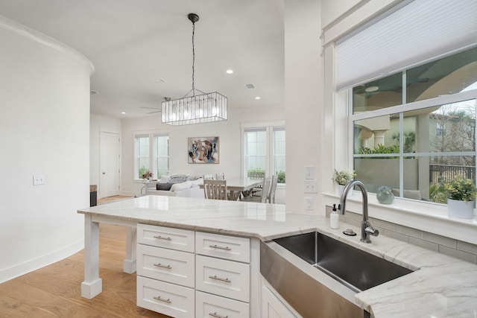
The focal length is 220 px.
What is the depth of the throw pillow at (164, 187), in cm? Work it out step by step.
Edge pixels: (155, 185), (172, 185)
Actual size ≈ 37.3 cm
Size in the image = 172 - 155 = 17 px
Depth = focal length × actual size / size in the image = 220 × 37.3 / 17 = 482.7 cm
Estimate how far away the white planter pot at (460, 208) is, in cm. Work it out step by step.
Edge pixels: (447, 208), (474, 208)
Actual size ≈ 11.6 cm
Size in the image = 474 - 447 = 27 px
Depth = focal length × actual size / size in the image = 220 × 11.6 / 27 = 94.5 cm
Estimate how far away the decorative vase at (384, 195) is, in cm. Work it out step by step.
Edge pixels: (385, 185), (385, 204)
Actual size ≈ 11.3 cm
Size in the image = 204 - 185 = 19 px
Depth = focal length × actual size / size in the image = 220 × 11.3 / 19 = 130.8 cm
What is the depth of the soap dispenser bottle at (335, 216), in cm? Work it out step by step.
Edge pixels: (334, 203), (334, 229)
Actual size ≈ 17.1 cm
Size in the image = 229 - 203 = 26 px
Depth = focal length × actual size / size in the image = 220 × 17.1 / 26 = 144.7 cm
